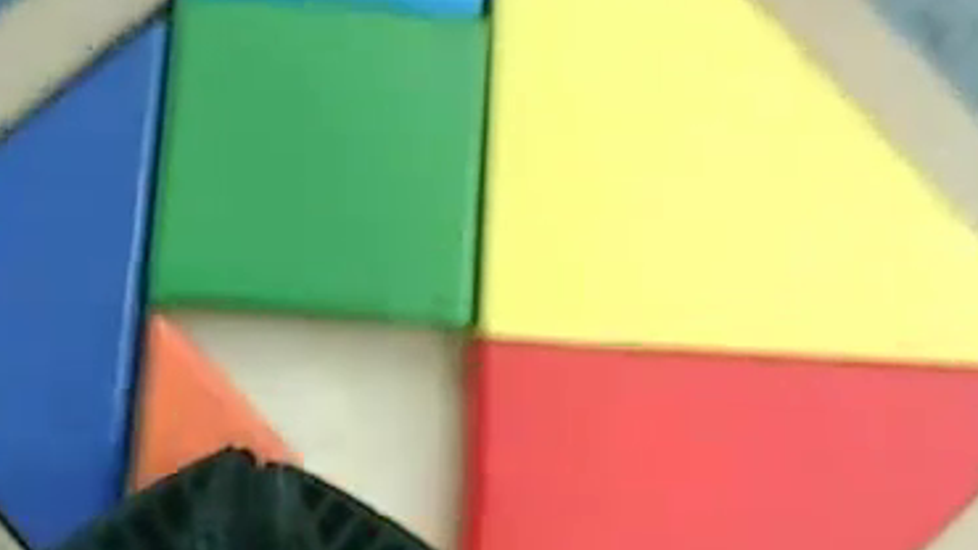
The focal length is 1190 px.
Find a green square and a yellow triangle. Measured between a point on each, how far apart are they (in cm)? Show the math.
Green square: pixel (315, 157), depth: about 13.1 cm
Yellow triangle: pixel (675, 157), depth: about 13.4 cm
Offset across the image: about 4.0 cm
Depth offset = 13.4 - 13.1 = 0.3 cm
Straight-line distance = sqrt(offset across the image^2 + depth offset^2) = sqrt(4.0^2 + 0.3^2) = 4.0 cm
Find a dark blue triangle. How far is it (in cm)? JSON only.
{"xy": [1, 305], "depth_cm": 12.8}
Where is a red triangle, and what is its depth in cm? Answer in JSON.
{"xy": [730, 501], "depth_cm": 13.0}
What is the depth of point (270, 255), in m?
0.130
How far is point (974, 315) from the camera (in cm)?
13.4
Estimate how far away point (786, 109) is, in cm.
13.6
